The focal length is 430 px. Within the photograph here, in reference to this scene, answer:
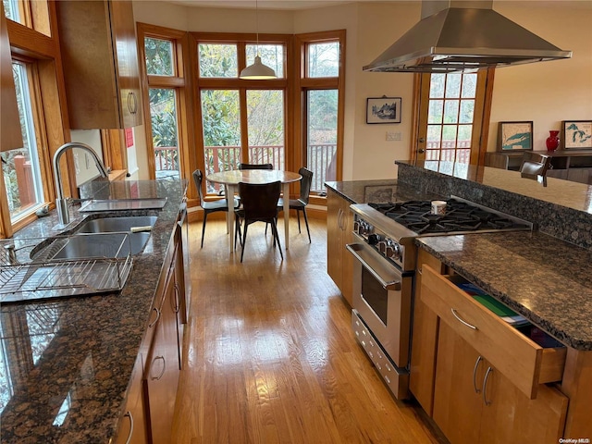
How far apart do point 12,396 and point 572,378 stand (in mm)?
1324

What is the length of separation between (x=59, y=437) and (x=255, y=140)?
5.38m

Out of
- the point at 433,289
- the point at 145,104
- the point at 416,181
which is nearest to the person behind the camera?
the point at 433,289

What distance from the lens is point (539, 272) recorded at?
1.50 meters

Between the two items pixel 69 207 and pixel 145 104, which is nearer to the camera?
pixel 69 207

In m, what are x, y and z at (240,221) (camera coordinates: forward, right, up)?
(4.65, -0.61, 0.01)

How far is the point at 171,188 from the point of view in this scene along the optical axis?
3.17 meters

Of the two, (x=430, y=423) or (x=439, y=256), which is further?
(x=430, y=423)

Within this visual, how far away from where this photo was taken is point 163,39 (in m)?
5.22

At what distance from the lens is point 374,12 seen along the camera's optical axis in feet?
16.5

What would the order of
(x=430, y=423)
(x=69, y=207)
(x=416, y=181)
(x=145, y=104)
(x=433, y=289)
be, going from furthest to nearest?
(x=145, y=104) → (x=416, y=181) → (x=69, y=207) → (x=430, y=423) → (x=433, y=289)

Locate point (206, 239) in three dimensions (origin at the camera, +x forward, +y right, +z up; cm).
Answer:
(507, -106, -20)

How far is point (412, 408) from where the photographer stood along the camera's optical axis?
2145 millimetres

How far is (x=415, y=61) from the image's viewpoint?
7.82ft

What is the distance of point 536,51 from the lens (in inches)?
82.5

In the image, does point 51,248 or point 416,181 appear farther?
point 416,181

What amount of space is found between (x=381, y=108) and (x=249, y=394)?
4.04m

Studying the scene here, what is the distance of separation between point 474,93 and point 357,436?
191 inches

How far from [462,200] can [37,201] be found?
8.48 ft

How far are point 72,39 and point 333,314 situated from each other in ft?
8.37

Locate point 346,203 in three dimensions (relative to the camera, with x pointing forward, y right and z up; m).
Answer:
(2.95, 0.35, 0.13)

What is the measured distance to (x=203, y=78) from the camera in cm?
554

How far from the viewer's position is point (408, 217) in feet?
7.39
